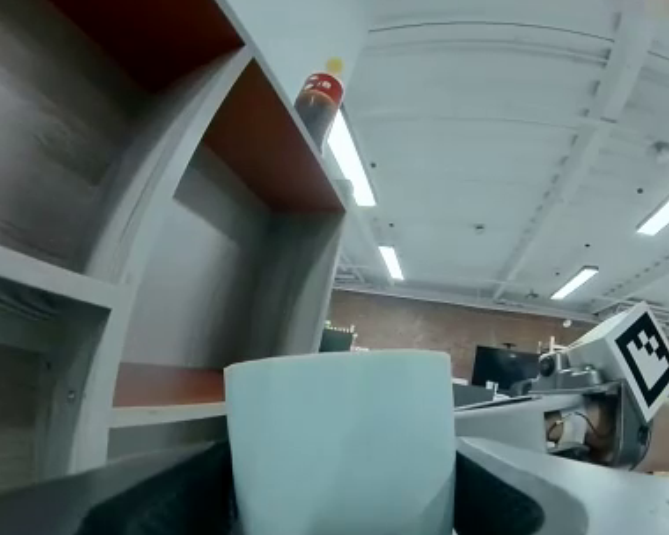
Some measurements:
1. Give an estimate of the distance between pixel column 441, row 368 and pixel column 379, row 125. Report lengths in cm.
242.4 centimeters
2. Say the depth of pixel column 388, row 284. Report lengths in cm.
485.2 centimeters
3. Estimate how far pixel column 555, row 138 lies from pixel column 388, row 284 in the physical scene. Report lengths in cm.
356.3 centimeters
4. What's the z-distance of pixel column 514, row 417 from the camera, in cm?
12.4 centimeters
